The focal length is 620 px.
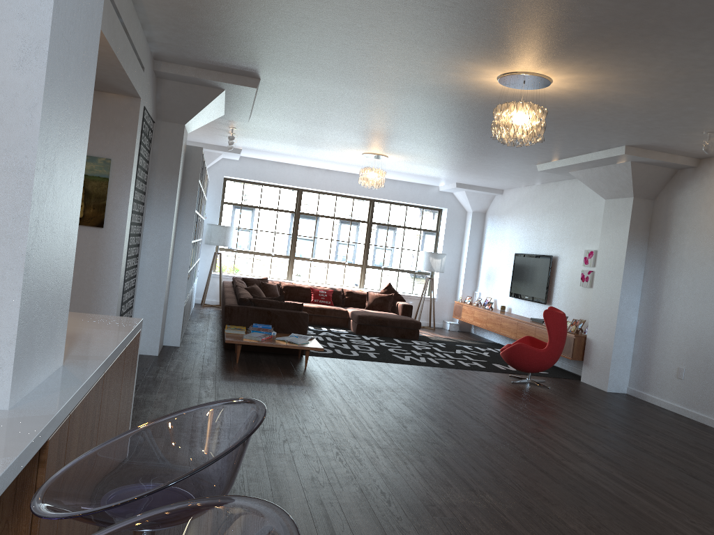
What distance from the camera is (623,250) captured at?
8035mm

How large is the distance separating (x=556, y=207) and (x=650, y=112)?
4.79 metres

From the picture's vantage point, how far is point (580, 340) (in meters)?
8.62

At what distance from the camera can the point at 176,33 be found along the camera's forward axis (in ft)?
16.6

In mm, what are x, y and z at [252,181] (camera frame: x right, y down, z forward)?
(-2119, -1751, 12570)

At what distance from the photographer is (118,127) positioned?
5372 millimetres

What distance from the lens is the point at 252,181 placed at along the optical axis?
1259 cm

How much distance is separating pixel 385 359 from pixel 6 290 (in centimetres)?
694

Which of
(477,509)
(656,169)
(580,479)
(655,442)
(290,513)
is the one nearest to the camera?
(290,513)

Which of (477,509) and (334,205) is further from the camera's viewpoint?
(334,205)

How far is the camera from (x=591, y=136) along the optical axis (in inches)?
269

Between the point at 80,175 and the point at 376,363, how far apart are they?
6.14m

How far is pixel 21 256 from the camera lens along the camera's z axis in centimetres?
167

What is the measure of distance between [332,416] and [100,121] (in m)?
3.22

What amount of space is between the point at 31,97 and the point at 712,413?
7.21 metres

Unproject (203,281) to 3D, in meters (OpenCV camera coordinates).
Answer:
(-3.03, 0.28, 12.20)

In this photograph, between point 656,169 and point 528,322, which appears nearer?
point 656,169

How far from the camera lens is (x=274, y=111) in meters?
7.63

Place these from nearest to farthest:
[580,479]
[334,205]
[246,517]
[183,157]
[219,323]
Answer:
[246,517], [580,479], [183,157], [219,323], [334,205]

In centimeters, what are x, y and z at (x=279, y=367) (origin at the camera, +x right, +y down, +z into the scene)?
(-87, 113, 697)

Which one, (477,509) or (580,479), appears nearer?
(477,509)

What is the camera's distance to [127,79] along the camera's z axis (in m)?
4.74

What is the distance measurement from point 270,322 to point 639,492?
4.68 m
